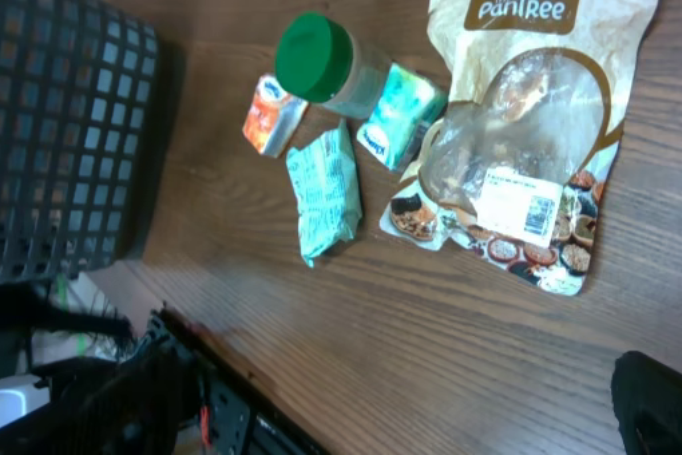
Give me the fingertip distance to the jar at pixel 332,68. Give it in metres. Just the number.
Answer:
0.27
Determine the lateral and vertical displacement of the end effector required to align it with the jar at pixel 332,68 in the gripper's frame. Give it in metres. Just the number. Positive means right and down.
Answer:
-0.06, -0.03
